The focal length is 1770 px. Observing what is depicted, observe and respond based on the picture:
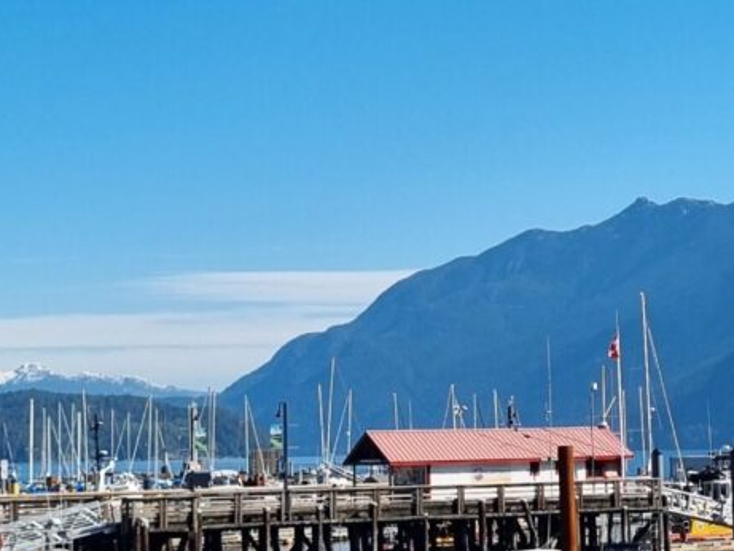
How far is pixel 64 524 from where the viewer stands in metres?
78.9

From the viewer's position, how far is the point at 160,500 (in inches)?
3127

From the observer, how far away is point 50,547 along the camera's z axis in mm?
76853

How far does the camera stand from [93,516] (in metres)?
79.9

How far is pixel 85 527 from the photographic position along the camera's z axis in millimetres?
79096

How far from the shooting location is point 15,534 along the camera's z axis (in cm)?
7662
